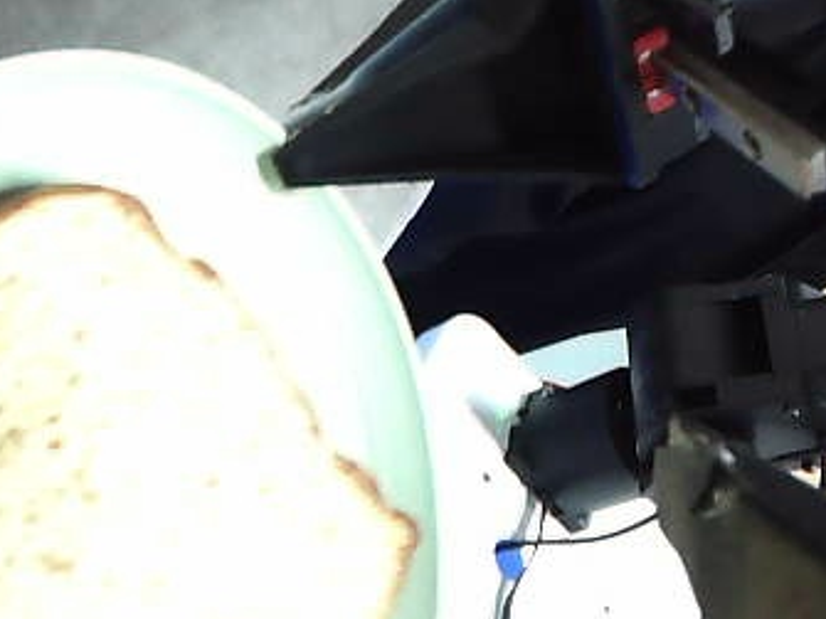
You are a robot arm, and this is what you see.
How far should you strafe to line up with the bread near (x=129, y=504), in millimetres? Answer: 35 mm left
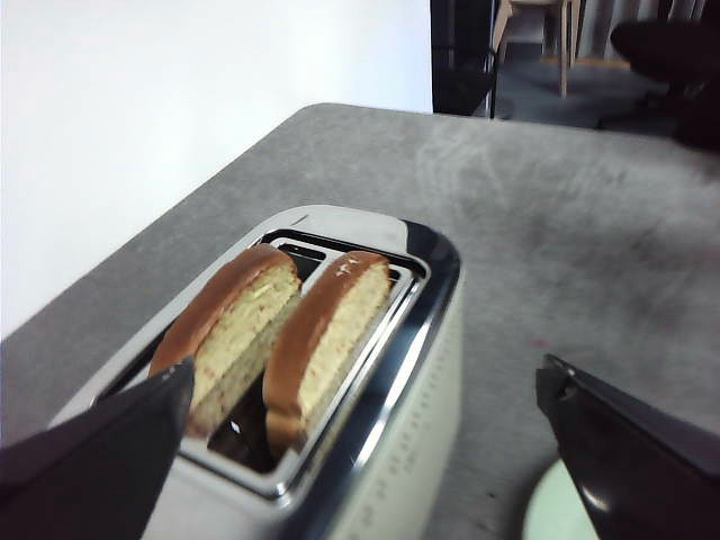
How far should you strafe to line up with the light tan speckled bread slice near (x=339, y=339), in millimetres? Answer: 14 mm left
